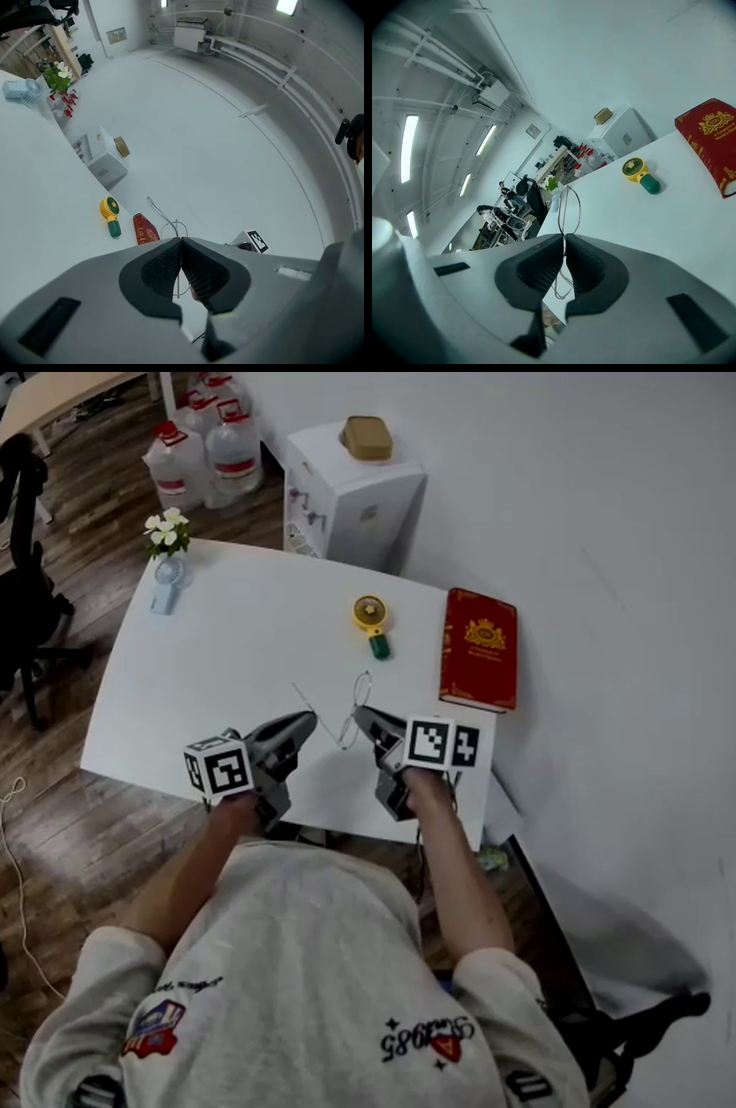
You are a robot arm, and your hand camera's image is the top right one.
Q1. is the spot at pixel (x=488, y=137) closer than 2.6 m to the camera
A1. no

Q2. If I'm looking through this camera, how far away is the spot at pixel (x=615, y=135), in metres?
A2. around 0.531 m

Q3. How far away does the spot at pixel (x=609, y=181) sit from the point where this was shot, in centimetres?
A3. around 39.4 cm

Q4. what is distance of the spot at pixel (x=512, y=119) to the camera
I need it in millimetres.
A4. around 4515 mm

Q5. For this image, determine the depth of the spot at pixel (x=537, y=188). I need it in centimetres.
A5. around 143.3 cm

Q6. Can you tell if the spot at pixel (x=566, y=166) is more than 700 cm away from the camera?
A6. no

